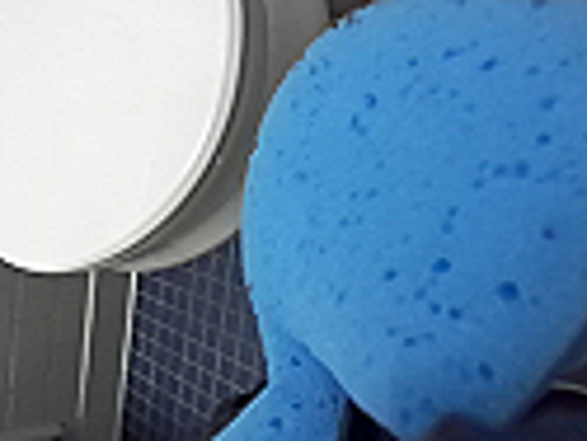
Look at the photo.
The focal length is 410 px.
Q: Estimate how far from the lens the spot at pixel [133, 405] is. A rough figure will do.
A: 1034 mm
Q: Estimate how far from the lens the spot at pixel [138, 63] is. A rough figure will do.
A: 286 mm
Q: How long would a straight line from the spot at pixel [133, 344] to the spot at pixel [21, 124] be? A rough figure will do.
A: 770 mm
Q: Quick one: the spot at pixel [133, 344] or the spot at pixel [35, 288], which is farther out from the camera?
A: the spot at pixel [133, 344]
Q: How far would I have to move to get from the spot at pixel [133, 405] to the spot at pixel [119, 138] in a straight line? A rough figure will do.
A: 938 mm
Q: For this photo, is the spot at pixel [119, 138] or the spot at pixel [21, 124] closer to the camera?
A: the spot at pixel [119, 138]
